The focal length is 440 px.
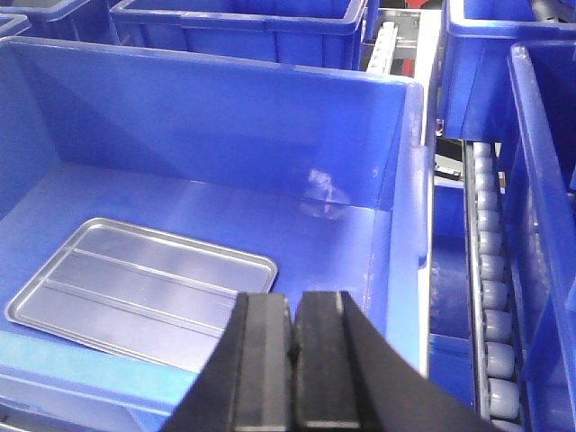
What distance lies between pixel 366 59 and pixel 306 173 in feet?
1.498

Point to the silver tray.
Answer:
(145, 290)

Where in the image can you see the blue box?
[409, 207]

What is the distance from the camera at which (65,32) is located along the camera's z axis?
2.182ft

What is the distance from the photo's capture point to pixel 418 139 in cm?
37.4

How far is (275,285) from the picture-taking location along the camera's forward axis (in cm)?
47.1

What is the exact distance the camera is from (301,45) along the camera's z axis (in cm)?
61.7

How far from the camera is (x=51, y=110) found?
0.574 metres

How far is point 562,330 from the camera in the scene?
0.835 ft

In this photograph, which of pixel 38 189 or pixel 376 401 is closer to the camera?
pixel 376 401

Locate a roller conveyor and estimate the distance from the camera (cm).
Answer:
(494,298), 46.2 cm

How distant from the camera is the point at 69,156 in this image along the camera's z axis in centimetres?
62.1

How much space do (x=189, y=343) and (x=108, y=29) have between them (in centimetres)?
57.7

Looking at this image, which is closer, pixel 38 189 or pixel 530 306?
pixel 530 306

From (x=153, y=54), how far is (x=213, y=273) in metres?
0.251

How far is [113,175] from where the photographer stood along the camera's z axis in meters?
0.608

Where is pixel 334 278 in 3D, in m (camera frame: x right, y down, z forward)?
(0.051, 0.085, 0.477)

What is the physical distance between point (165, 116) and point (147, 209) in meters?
0.118

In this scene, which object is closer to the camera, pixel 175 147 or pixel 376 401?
pixel 376 401

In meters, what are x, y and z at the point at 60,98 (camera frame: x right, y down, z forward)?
(-0.283, -0.127, 0.559)
